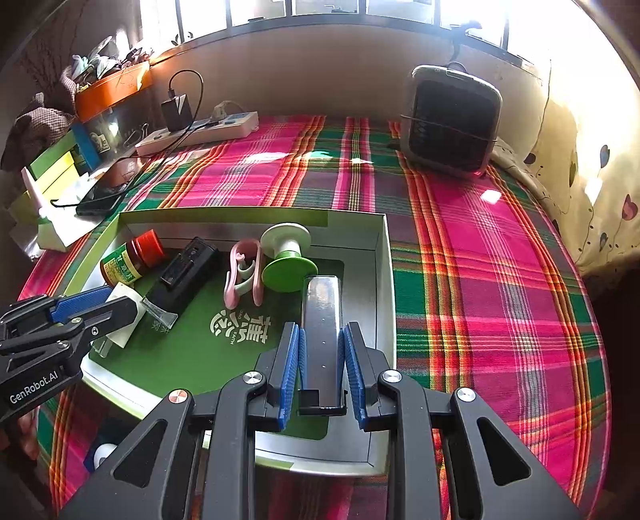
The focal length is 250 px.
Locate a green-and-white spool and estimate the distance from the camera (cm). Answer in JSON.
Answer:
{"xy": [286, 256], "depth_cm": 13.7}

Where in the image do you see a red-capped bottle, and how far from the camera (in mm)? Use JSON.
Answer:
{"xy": [132, 260], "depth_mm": 148}

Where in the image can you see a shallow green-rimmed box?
[381, 280]

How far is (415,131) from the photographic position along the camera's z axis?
0.24 metres

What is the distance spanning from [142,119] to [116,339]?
24.65 inches

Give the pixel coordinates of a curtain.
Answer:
[591,168]

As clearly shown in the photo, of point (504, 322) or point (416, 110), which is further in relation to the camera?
point (416, 110)

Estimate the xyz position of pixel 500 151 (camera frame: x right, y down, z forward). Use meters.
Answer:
(0.312, -0.200, 0.300)

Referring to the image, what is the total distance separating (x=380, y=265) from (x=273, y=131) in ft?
1.03

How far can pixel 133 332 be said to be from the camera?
13.8 cm

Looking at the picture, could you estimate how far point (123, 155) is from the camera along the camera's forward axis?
0.40m

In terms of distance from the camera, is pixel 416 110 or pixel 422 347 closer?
pixel 422 347

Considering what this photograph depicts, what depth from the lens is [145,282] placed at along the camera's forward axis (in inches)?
6.47

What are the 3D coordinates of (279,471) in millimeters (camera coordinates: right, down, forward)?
(-20, 103, 92)

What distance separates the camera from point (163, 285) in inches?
5.44

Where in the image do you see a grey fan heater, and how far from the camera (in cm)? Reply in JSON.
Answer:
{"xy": [452, 119], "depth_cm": 20.6}

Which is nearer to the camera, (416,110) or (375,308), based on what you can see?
(375,308)

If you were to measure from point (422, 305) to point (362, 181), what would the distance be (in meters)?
0.15

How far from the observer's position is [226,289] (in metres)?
0.14

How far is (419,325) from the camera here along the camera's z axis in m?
0.14

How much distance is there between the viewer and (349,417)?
110 mm

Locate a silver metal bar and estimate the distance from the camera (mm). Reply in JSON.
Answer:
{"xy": [322, 327], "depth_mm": 119}

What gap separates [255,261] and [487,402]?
0.18 meters
